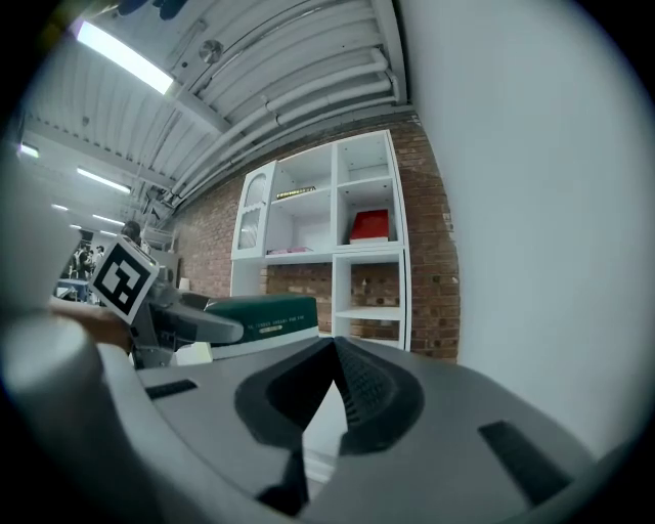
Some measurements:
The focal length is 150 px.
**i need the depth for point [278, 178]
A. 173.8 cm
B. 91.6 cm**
B

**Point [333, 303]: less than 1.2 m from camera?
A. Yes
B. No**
A

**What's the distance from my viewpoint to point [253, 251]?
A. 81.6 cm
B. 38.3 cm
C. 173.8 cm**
A

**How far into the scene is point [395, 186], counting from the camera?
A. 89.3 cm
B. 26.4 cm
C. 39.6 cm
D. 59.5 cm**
D

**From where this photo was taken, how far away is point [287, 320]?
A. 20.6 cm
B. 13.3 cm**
A

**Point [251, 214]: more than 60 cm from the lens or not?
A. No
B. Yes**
B

